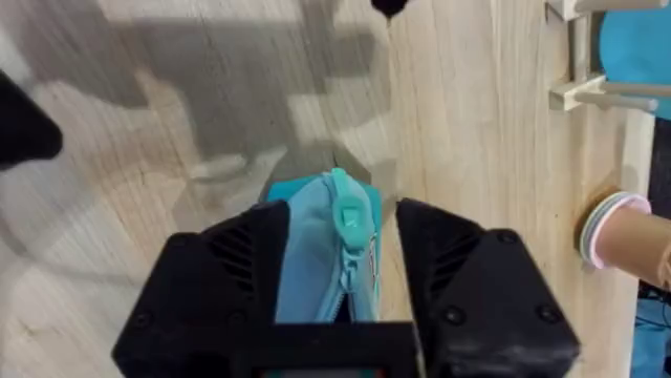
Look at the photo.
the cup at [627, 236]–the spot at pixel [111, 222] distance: 41 centimeters
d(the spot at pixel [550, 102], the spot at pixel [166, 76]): 28 centimeters
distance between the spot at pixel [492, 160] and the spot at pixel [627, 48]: 12 centimeters
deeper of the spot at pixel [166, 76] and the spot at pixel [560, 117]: The spot at pixel [560, 117]
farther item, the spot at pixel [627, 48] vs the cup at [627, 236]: The cup at [627, 236]
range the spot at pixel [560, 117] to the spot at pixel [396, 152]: 15 centimeters
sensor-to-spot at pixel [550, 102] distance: 31 centimeters
